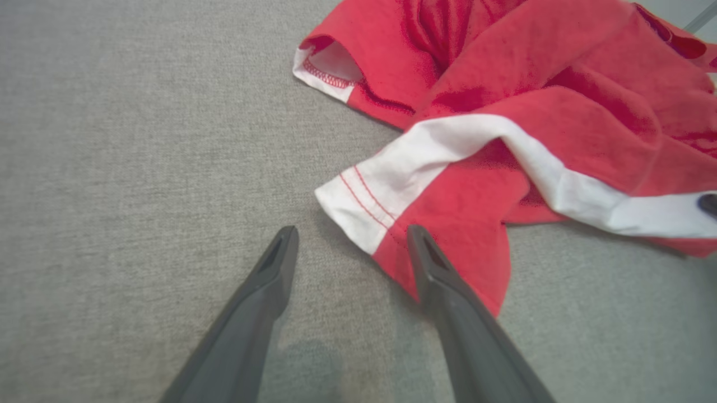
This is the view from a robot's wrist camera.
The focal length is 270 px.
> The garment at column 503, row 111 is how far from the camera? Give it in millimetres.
109 mm
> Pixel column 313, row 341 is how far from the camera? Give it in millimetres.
98 mm
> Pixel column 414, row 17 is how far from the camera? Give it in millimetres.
179 mm
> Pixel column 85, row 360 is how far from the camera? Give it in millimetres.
79 mm
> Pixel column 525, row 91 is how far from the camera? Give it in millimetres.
117 mm
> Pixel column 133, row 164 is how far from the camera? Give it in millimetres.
109 mm
